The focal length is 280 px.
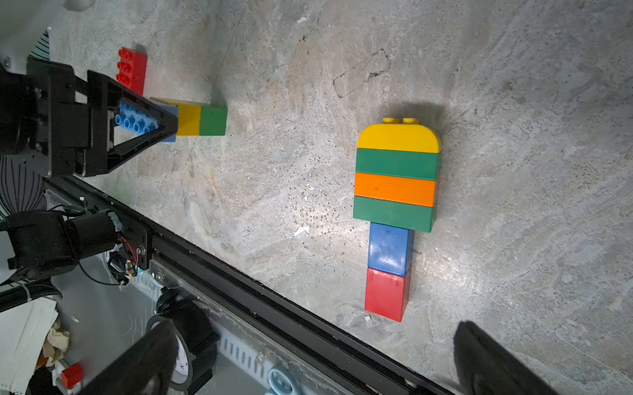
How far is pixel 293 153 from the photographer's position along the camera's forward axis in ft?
0.984

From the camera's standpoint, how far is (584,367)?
214 millimetres

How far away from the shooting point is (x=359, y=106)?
0.258 metres

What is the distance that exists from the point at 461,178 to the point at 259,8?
10.19 inches

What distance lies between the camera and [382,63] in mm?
242

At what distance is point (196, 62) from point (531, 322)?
0.424 meters

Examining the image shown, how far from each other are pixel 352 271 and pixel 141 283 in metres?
0.394

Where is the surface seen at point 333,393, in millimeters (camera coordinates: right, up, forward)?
(18, -201, 320)

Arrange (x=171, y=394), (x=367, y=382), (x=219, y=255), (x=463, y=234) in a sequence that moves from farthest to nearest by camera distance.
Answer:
(x=171, y=394)
(x=219, y=255)
(x=367, y=382)
(x=463, y=234)

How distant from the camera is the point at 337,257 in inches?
11.66

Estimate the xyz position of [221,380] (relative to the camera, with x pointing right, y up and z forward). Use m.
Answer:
(-0.138, -0.246, 0.417)

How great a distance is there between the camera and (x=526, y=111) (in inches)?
7.95

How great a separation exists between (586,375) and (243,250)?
330 millimetres

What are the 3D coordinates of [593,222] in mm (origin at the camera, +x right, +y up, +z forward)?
(190, -16, 196)

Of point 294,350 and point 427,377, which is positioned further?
point 294,350

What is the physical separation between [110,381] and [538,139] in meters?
0.261

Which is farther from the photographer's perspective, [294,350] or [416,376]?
[294,350]

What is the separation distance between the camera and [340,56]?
258 mm

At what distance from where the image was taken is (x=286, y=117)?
297mm

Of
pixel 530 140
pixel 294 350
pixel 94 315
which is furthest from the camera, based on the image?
pixel 94 315

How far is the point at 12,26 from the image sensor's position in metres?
0.166

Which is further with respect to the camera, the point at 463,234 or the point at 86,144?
the point at 463,234

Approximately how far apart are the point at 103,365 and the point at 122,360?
73.2 centimetres
